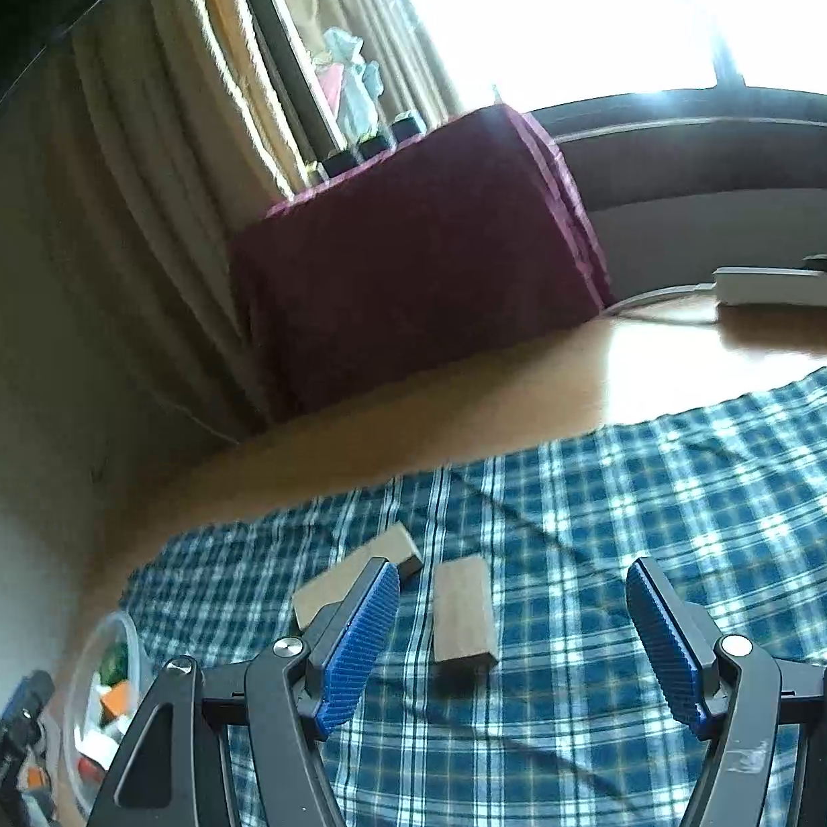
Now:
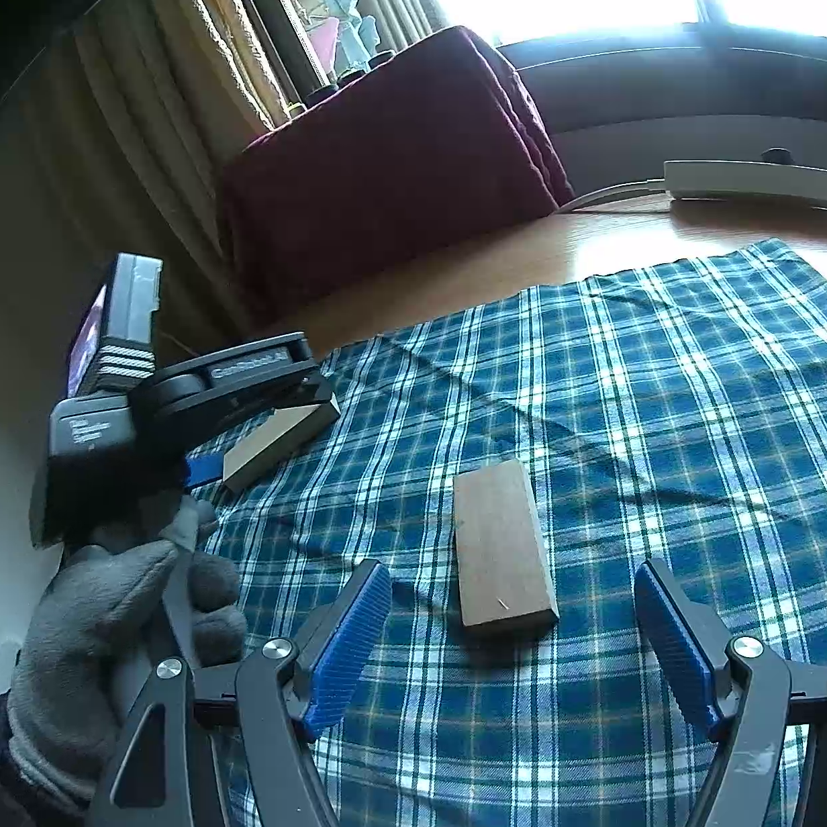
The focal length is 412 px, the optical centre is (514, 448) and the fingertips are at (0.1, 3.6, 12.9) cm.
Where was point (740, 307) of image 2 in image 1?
[805, 456]
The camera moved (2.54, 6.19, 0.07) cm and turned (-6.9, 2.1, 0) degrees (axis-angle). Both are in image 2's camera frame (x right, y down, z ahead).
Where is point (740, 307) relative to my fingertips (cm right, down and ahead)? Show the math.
Match in image 1: (805, 456)
Lens distortion: too large to triangulate
Depth by eye ~ 18.6 cm
Right of the camera ~ 12.1 cm
Down from the camera ~ -7.5 cm
Offset = (right, down, depth) - fingertips = (12.1, -7.5, 18.6) - (0.1, 3.6, 12.9) = (12.0, -11.1, 5.7) cm
Would closing now pinch that exact spot? no
